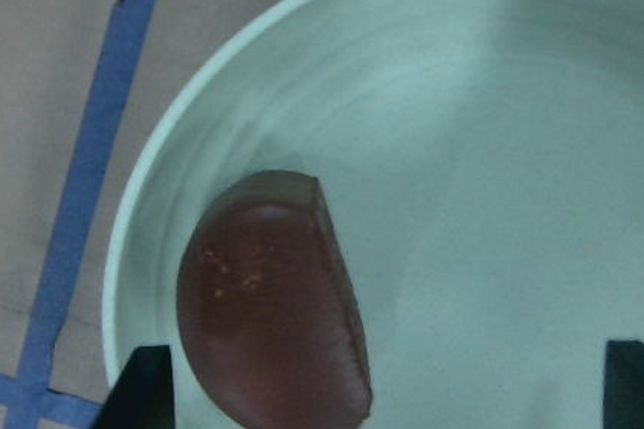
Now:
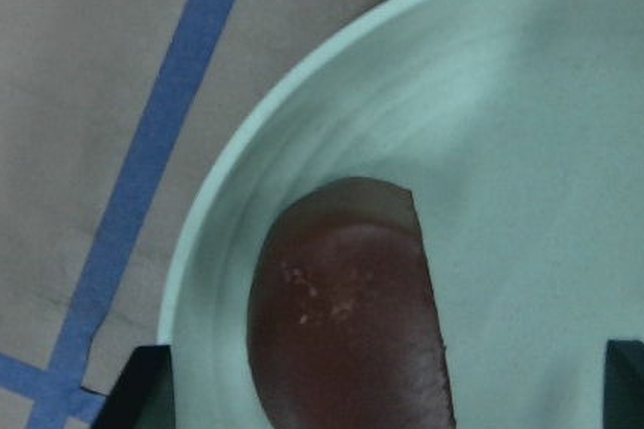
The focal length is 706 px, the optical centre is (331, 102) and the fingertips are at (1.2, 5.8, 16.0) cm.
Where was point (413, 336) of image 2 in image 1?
[317, 298]
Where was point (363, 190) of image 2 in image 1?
[272, 178]
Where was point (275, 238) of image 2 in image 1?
[195, 228]
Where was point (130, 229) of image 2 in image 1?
[78, 239]
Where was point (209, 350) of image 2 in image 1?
[154, 337]
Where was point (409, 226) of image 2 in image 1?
[307, 204]
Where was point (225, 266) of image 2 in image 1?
[160, 261]
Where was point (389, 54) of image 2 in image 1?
[284, 55]
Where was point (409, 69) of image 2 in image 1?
[304, 69]
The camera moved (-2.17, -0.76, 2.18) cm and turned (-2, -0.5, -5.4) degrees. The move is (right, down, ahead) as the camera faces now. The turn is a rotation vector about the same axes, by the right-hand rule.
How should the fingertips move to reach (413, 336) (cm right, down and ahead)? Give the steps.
Match in image 1: (317, 298)
Lens distortion: small
Corrected for the turn = (317, 298) rotated by (2, 0.5, 5.4) degrees = (306, 270)
Disparity in x = 306 - 413 = -107 px
Pixels from centre = 306 - 331 = -25 px
Depth = (focal length * move right - pixels from centre * move ahead) / disparity = (706 * (-2.17) - (-25) * 2.18) / (-107) = (-1532.02 - (-54.5)) / (-107) = -1477.52 / (-107) = 13.8 cm
Right of the camera = (x - centre x) * depth / focal length = (413 - 331) * 13.8 / 706 = 1.6 cm
Down from the camera = (y - centre y) * depth / focal length = (336 - 102) * 13.8 / 706 = 4.6 cm
From the fingertips = (right, down, depth) - fingertips = (1.6, 4.6, 13.8) - (1.2, 5.8, 16.0) = (0.4, -1.2, -2.2) cm
Between the fingers? maybe
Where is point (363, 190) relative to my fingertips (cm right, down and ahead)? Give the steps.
Match in image 1: (272, 178)
Lens distortion: small
Corrected for the turn = (272, 178) rotated by (2, 0.5, 5.4) degrees = (273, 148)
Disparity in x = 273 - 363 = -90 px
Pixels from centre = 273 - 331 = -58 px
Depth = (focal length * move right - pixels from centre * move ahead) / disparity = (706 * (-2.17) - (-58) * 2.18) / (-90) = (-1532.02 - (-126.44)) / (-90) = -1405.58 / (-90) = 15.6 cm
Right of the camera = (x - centre x) * depth / focal length = (363 - 331) * 15.6 / 706 = 0.7 cm
Down from the camera = (y - centre y) * depth / focal length = (190 - 102) * 15.6 / 706 = 1.9 cm
From the fingertips = (right, down, depth) - fingertips = (0.7, 1.9, 15.6) - (1.2, 5.8, 16.0) = (-0.5, -3.9, -0.4) cm
Between the fingers? no
